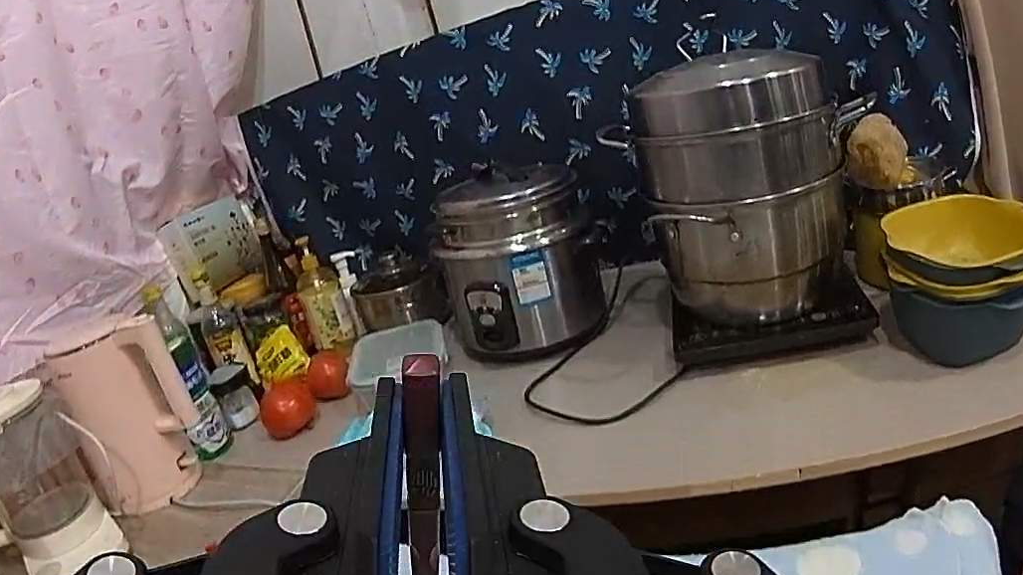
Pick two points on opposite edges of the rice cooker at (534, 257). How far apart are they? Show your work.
Actual size ~ 22.5 cm
Edges: (445, 275), (592, 246)
Size in the image = sqrt((592 - 445)**2 + (275 - 246)**2) = 150 px
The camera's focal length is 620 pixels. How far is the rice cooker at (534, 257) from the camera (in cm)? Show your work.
Depth = focal length * actual size / size in the image = 620 * 22.5 / 150 = 93.0 cm
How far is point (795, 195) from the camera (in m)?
0.628
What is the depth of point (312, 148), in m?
1.285
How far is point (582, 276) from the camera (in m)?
0.912
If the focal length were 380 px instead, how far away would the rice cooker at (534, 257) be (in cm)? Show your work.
Depth = focal length * actual size / size in the image = 380 * 22.5 / 150 = 57.0 cm
